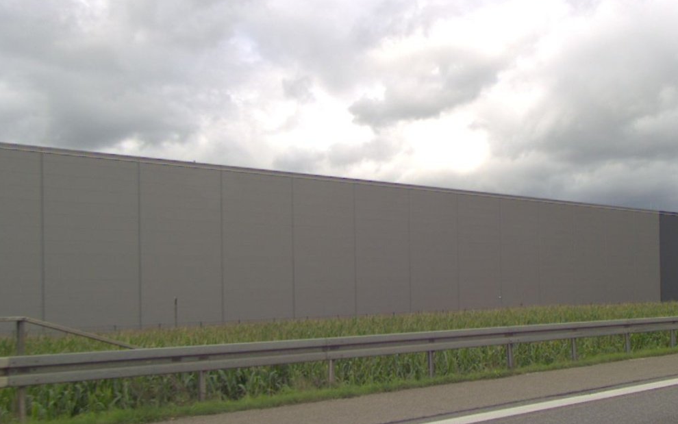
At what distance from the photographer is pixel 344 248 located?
2776 inches

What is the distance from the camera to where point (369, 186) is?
239 feet

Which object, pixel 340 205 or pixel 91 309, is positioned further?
pixel 340 205

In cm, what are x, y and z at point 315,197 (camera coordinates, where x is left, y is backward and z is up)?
(225, -6921, 130)

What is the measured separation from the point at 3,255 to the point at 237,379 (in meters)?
43.9

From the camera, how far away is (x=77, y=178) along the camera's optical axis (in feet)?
188

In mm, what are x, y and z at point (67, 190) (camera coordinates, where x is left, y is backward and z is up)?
(21376, -56782, 1521)

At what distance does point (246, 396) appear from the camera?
51.9 ft

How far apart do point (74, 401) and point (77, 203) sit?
46.3m

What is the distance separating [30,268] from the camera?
54.7 metres

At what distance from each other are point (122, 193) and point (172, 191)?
4323mm

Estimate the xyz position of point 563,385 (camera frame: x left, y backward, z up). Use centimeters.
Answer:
(-315, -910, -234)

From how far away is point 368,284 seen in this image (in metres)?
71.7

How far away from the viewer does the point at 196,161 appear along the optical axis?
62.8 m

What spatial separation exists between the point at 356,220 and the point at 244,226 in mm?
12722

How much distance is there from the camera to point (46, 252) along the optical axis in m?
55.4

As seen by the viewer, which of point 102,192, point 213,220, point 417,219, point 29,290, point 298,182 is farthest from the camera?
point 417,219

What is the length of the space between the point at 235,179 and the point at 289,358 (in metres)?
56.3

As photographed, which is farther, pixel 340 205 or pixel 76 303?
pixel 340 205

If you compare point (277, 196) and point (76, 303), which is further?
point (277, 196)

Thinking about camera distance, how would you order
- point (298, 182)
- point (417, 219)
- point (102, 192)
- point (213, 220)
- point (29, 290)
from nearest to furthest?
point (29, 290)
point (102, 192)
point (213, 220)
point (298, 182)
point (417, 219)

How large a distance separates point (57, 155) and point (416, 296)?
126 feet

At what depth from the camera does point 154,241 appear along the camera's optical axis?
6006cm
